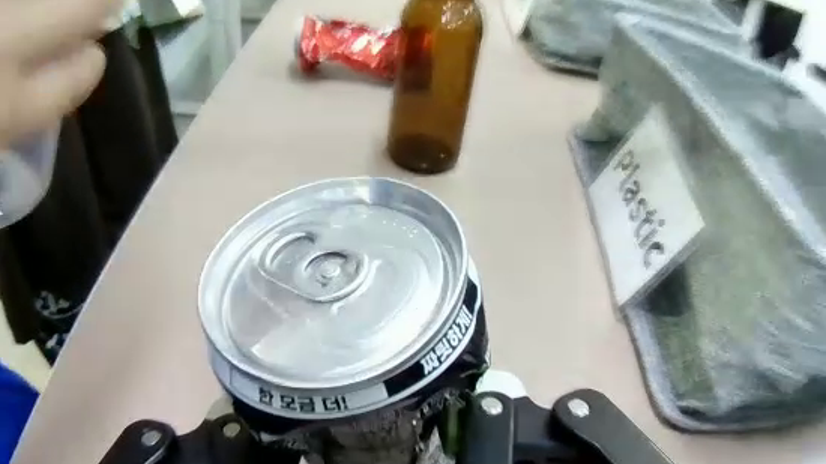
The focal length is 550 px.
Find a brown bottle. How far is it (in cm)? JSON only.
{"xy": [440, 42], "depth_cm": 31.3}
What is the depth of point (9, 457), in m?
0.24
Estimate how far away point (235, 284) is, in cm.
10.9
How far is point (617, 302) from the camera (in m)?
0.28
